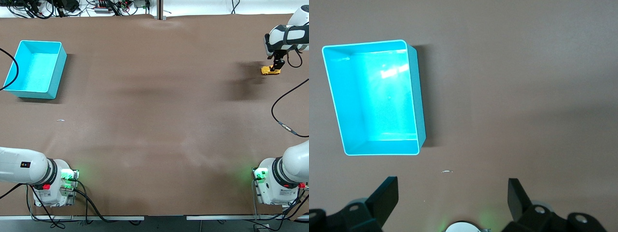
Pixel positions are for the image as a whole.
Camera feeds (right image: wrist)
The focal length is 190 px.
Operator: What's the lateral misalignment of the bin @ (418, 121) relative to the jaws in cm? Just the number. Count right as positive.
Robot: -13.0
